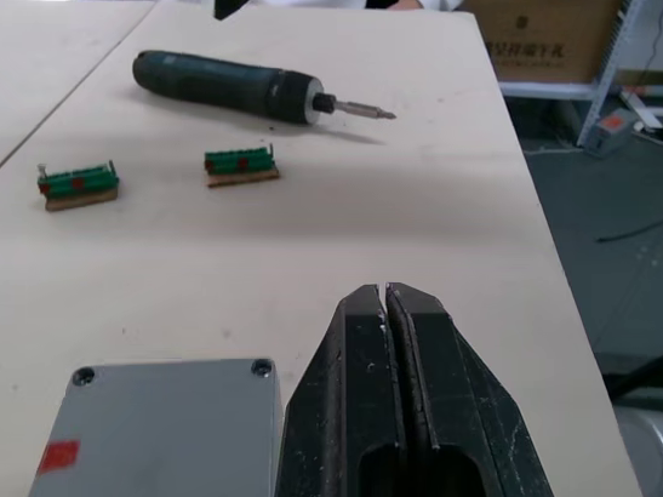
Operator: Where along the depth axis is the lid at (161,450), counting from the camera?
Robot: 14.7 centimeters.
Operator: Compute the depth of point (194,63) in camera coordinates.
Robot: 39.3 centimeters.
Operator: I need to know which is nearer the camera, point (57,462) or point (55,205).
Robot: Point (57,462).
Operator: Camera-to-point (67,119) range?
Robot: 38.8 centimeters.
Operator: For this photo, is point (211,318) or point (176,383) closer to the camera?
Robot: Point (176,383).
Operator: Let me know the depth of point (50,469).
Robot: 14.3 centimeters.
